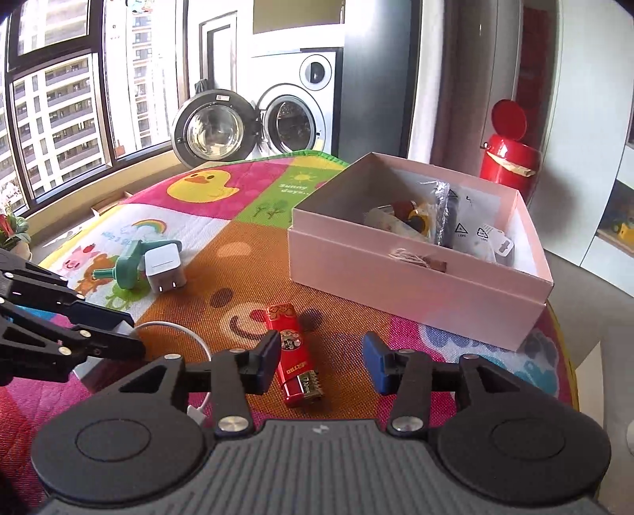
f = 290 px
From point <191, 32> to the pink box seen at <415, 277> it is 240 cm.
From the red lighter seen at <295, 353> to point <311, 312> it is 5 cm.
From point <352, 105> to point <401, 28> it is 44 cm.
From point <144, 186> to point <192, 80> it is 88 cm.
From the viewpoint of this photo, the red lighter seen at <295, 353> is 18 cm away.
Measured from the camera, the pink box seen at <415, 277> is 20 cm away.
Seen from the camera, point <401, 28> lies at a depth of 86 cm.
By my estimate, point <192, 80> is 174 cm from the camera.
